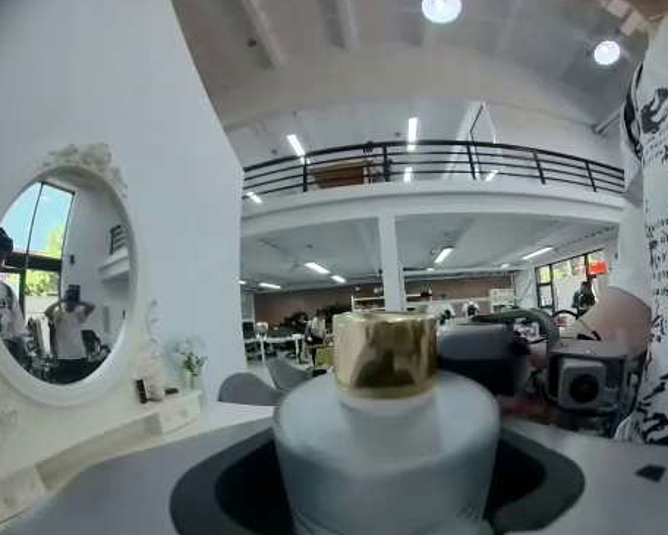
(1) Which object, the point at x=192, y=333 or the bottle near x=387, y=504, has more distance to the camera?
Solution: the point at x=192, y=333
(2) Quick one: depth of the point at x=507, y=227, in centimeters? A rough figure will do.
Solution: 314cm
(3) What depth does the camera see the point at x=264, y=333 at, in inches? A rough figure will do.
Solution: 241in
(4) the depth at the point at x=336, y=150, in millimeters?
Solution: 3624mm
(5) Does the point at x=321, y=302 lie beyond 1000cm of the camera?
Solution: no
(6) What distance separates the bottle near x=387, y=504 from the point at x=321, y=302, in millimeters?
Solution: 6116mm
